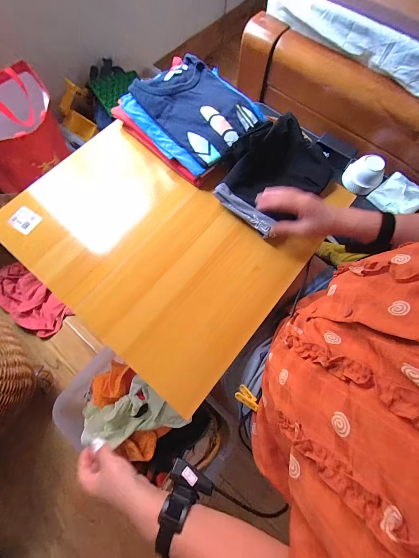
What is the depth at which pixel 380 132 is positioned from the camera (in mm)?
770

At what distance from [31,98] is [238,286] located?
0.906 m

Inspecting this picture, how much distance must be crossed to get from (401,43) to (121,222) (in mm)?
919

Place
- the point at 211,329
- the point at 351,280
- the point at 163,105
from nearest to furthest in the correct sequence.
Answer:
the point at 351,280 < the point at 211,329 < the point at 163,105

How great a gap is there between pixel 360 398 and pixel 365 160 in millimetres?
825

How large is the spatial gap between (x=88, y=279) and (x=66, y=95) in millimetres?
893

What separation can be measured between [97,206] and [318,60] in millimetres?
824

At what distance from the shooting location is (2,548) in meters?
0.736

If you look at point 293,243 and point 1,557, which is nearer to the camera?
point 293,243

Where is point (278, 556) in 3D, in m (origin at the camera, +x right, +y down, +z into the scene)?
(0.083, 0.333, 0.286)

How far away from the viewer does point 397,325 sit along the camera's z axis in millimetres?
197

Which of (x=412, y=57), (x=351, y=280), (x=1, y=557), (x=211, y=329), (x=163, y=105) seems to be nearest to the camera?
(x=351, y=280)

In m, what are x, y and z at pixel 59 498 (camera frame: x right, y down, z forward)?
(-0.496, 0.728, 0.807)

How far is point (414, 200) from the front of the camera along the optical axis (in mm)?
715

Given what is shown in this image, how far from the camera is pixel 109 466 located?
396mm

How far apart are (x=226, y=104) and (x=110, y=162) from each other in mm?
343

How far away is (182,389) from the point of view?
0.431 m

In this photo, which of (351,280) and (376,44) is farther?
(376,44)

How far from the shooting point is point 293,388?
0.247 m

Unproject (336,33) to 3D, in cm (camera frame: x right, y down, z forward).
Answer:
(38.2, -73.7, 70.6)

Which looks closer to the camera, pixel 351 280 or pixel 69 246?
pixel 351 280

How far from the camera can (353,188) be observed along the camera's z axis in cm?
77.1

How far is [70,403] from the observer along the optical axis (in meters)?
0.669
